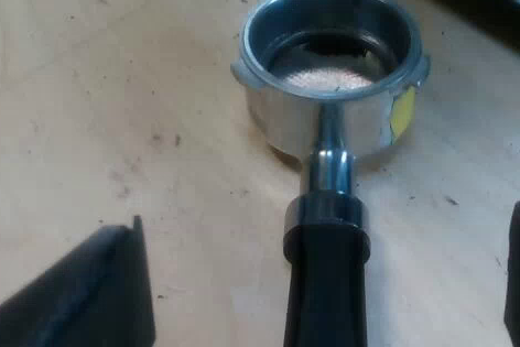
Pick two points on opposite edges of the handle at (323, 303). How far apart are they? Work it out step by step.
Physical span ≈ 2.0 cm
Edge pixels: (289, 303), (364, 303)
Span in pixels = 364 - 289 = 75 px
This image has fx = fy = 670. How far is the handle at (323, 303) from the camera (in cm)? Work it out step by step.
Distance = focal length * physical span / span in pixels = 670 * 2.0 / 75 = 17.9 cm
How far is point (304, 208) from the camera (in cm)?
19.8
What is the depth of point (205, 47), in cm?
26.6
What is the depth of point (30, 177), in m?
0.223
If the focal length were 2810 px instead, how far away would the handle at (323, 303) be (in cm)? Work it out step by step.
Distance = focal length * physical span / span in pixels = 2810 * 2.0 / 75 = 74.9 cm
